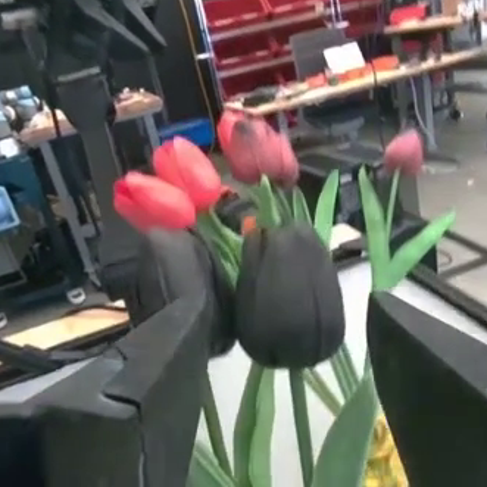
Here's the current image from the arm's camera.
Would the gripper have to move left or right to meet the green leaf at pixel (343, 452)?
right
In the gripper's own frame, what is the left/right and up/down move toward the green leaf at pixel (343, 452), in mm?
18 right and 54 down
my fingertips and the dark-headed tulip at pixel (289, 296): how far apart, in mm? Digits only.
25
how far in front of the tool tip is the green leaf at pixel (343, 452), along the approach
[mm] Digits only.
9
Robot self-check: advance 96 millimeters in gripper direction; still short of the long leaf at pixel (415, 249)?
Yes
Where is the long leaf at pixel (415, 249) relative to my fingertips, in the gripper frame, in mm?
118 right, 89 down and 235 forward
